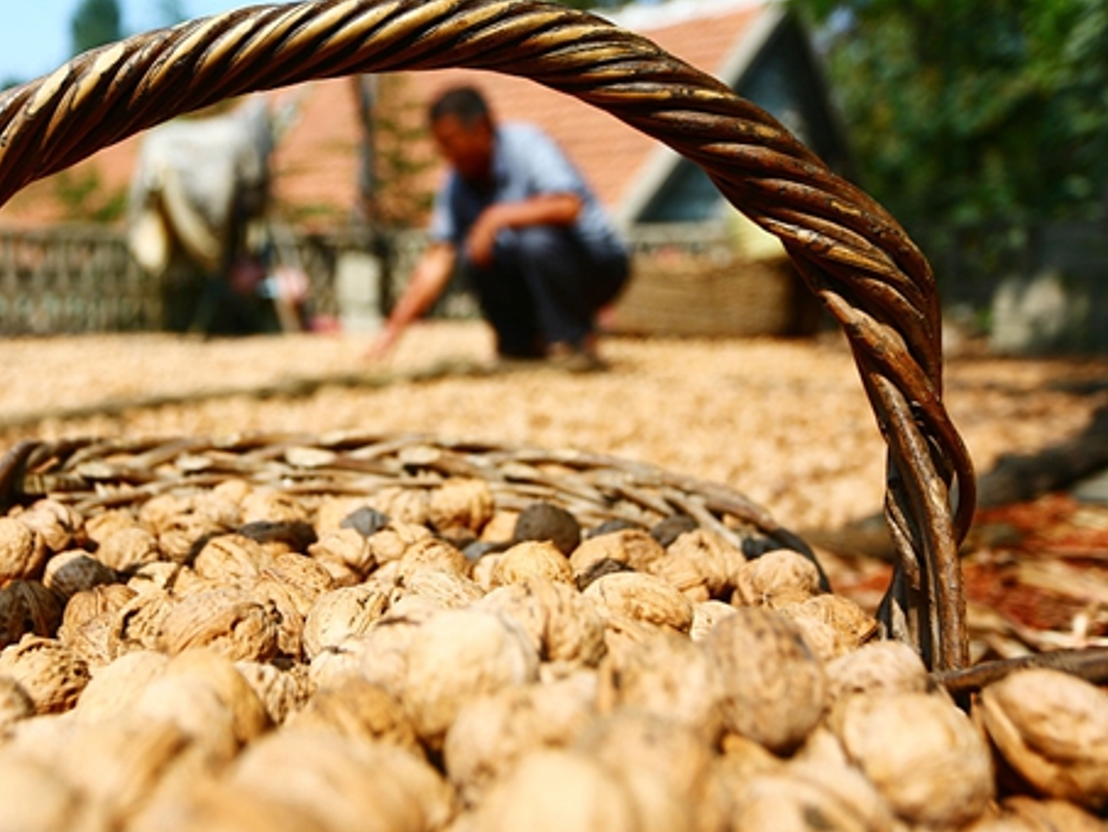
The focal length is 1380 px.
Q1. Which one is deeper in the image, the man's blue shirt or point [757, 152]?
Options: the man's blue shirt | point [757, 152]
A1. the man's blue shirt

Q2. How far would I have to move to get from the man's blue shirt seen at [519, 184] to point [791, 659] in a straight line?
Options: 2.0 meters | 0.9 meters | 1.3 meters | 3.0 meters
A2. 3.0 meters

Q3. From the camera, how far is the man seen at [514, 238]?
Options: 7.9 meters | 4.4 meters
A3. 4.4 meters

